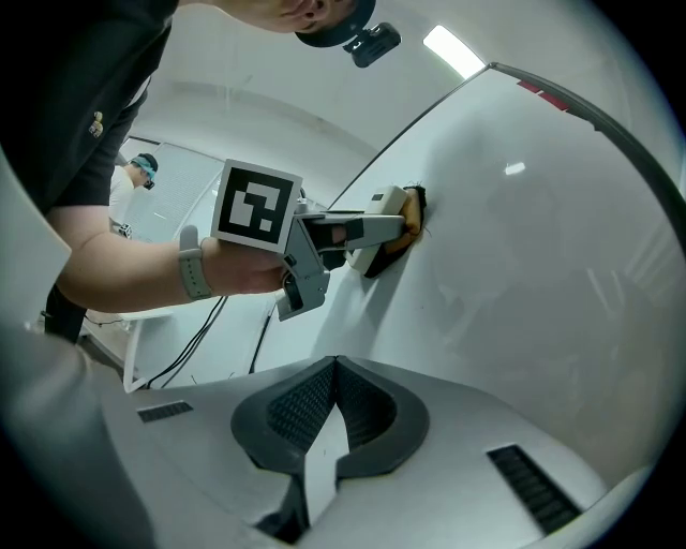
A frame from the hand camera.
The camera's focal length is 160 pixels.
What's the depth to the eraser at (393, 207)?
Looks like 7 inches.
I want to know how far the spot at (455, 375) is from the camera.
The depth is 3 inches.
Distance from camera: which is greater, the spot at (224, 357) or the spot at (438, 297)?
Farther: the spot at (224, 357)
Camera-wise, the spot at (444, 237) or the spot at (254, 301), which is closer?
The spot at (444, 237), by the look of it.
